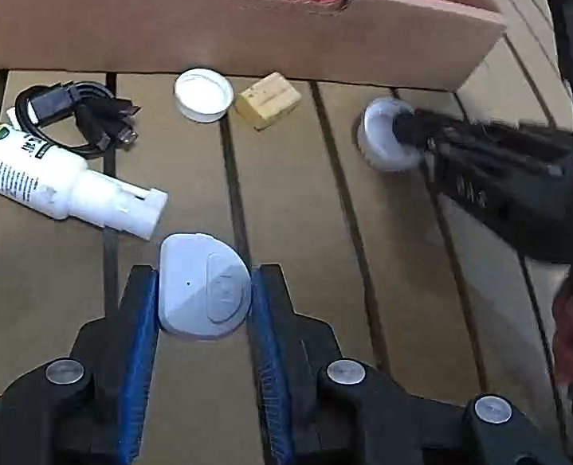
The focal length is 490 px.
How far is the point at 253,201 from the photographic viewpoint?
0.760 ft

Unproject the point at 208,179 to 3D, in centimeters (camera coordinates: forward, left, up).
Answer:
(22.8, 3.7, 2.5)

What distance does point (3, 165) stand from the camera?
16.8cm

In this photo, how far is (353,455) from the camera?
0.07m

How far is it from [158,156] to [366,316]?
123mm

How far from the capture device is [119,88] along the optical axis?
232mm

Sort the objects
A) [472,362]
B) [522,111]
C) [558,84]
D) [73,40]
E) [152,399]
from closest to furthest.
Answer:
[152,399], [73,40], [472,362], [522,111], [558,84]

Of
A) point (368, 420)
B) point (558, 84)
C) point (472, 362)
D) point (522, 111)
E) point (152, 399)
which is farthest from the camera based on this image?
point (558, 84)

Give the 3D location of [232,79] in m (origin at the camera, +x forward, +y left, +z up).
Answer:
(0.258, 0.029, 0.084)

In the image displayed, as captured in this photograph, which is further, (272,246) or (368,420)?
(272,246)

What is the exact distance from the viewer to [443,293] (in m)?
0.25

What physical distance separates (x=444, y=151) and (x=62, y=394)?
179 millimetres

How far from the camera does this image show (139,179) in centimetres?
21.5

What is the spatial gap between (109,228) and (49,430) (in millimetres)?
137

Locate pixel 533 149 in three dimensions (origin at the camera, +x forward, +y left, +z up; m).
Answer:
(0.230, -0.130, 0.038)

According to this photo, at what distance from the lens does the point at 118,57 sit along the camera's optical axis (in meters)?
0.22

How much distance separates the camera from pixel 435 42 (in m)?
0.27

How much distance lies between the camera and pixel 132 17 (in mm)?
201

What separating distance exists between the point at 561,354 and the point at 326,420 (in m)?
0.18

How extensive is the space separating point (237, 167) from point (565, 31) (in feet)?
0.53

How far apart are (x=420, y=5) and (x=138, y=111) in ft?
0.52

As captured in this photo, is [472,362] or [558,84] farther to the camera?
[558,84]

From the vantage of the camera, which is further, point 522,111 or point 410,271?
point 522,111
